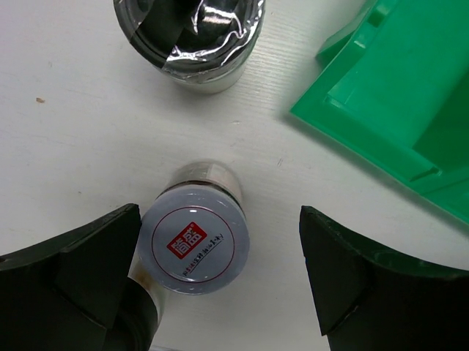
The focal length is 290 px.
How far away from the fingertips is the black-capped shaker at (190, 28)?
[A] 9 centimetres
[B] 4 centimetres
[C] 2 centimetres
A

Would you need to slide right to line up with the silver-lidded jar at (195, 248)?
[A] No
[B] Yes
A

